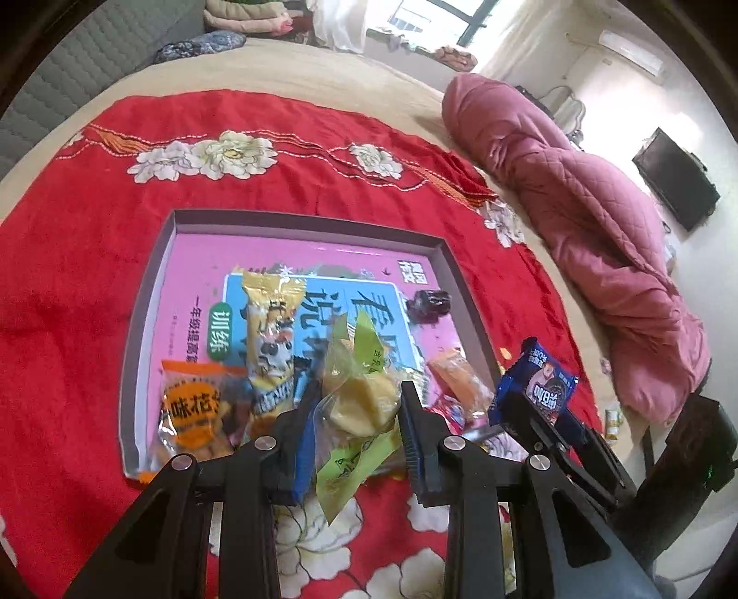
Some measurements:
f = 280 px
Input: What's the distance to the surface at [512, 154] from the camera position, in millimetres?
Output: 579
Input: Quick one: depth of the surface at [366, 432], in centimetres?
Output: 10.9
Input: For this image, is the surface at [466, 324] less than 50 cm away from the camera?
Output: Yes
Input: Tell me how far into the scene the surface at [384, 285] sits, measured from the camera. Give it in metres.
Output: 0.288
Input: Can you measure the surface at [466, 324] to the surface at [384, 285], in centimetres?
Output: 9.5
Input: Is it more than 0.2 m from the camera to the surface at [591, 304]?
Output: Yes
